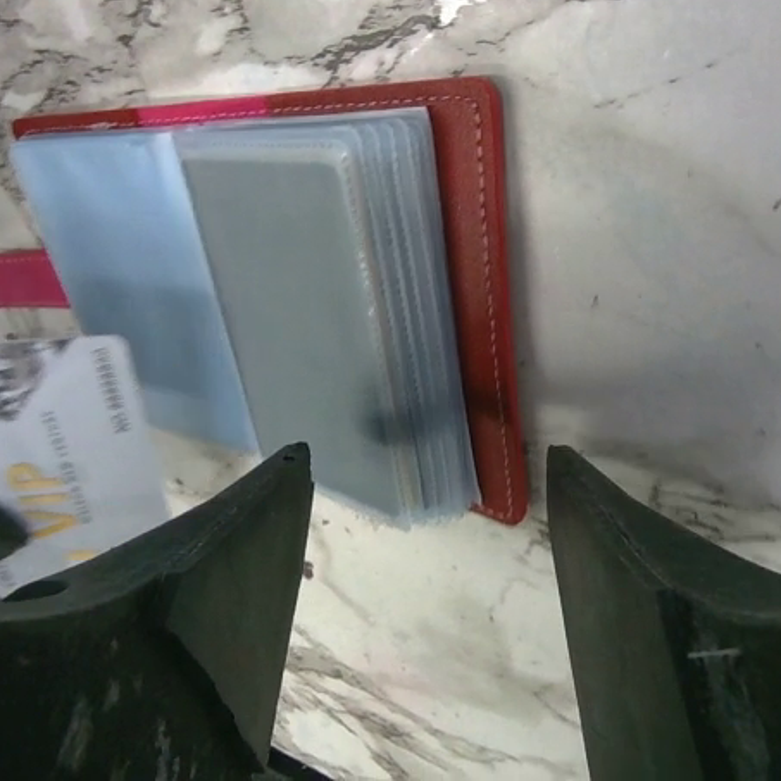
nearest to gripper (the red card holder near (466,104) | the pink strap near (2,280)) ... the red card holder
